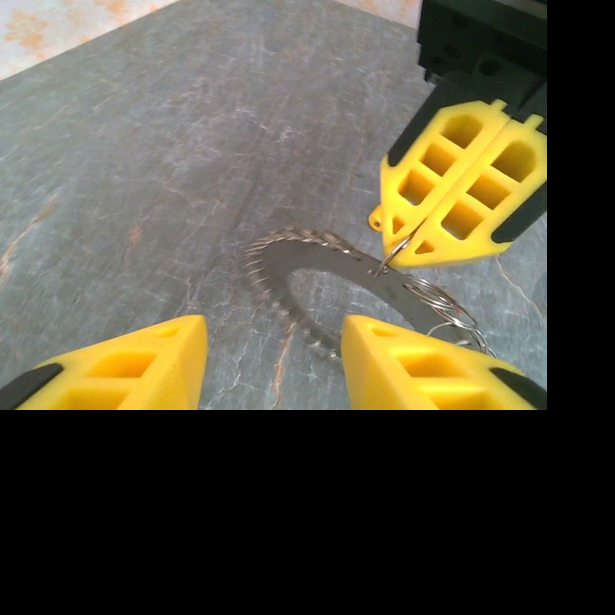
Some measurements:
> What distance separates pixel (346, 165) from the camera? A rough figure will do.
Around 15 inches
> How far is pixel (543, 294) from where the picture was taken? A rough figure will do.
Around 11 inches
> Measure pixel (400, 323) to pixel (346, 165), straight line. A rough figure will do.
Around 7 inches
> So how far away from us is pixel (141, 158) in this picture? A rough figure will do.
Around 15 inches
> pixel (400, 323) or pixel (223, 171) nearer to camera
Pixel (400, 323)
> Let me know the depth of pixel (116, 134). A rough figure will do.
Around 16 inches
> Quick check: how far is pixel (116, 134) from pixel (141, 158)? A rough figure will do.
Around 2 inches
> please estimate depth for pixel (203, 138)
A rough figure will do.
Around 16 inches
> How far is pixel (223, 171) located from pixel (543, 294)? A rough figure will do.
Around 13 inches
